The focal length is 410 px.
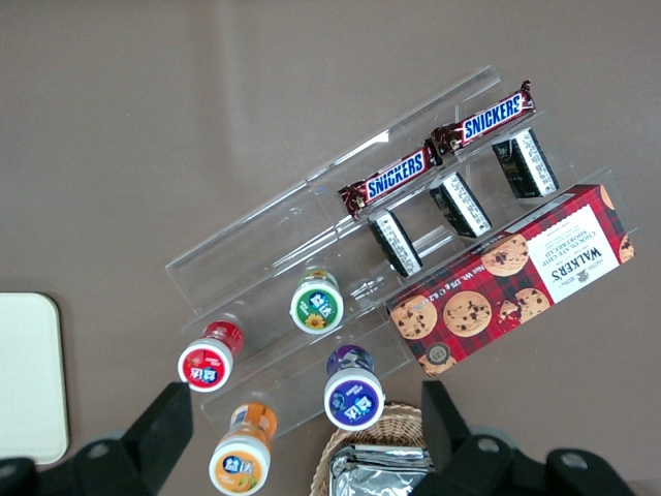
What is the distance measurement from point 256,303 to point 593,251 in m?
0.419

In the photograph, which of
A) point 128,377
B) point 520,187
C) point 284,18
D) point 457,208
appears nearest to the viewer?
point 457,208

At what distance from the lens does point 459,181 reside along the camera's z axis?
418 millimetres

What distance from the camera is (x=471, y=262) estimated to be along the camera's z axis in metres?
0.427

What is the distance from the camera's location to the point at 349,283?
59.0cm

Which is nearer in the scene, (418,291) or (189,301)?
(418,291)

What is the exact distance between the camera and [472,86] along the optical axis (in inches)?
22.04

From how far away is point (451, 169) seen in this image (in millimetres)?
430

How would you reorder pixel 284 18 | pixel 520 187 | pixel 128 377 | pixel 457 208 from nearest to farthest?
pixel 457 208 < pixel 520 187 < pixel 284 18 < pixel 128 377

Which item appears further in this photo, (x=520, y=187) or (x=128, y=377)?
(x=128, y=377)

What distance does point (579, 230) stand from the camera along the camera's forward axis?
41.3 centimetres

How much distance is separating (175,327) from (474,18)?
1.959ft

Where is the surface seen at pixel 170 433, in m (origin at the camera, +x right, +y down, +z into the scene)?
(-0.050, 0.057, 0.125)

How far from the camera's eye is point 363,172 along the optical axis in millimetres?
571

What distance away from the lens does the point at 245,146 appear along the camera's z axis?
0.569 meters

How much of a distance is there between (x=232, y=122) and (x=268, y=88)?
6.7cm

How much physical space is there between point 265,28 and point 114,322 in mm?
465

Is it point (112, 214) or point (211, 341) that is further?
point (112, 214)

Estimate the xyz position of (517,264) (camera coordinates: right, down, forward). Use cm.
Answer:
(18.3, 1.9, 41.6)

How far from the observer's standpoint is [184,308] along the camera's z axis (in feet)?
1.947

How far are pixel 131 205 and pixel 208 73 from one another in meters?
0.209

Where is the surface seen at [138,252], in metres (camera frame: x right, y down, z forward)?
(-0.280, 0.011, 0.582)

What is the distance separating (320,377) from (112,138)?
432 mm
